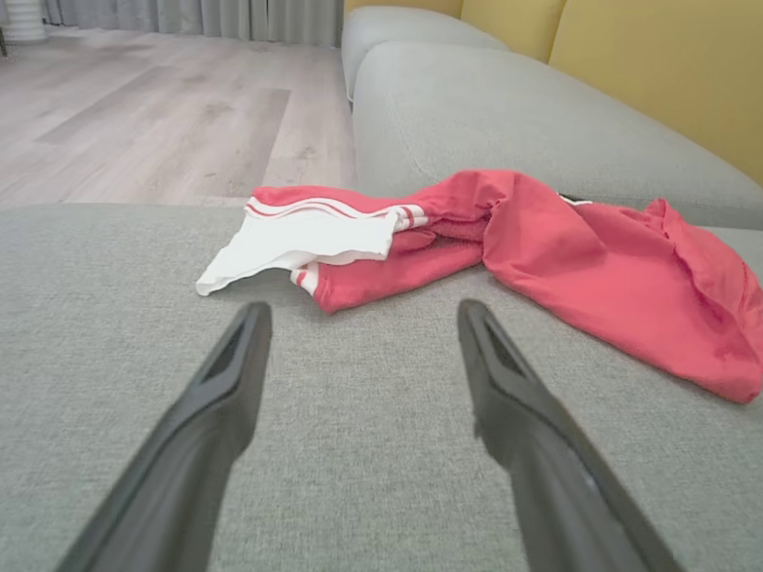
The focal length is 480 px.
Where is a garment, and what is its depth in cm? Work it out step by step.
Position in the image: (631, 274)
Edges: (246, 209), (762, 313)
Span in pixels = √((762 - 246)² + (313 - 209)²) = 526 px
True span ≈ 37.3 cm
Depth = focal length · true span / span in pixels = 480 · 37.3 / 526 = 34.0 cm
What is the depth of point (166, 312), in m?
0.27
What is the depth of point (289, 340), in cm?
25.7
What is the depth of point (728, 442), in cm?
22.2
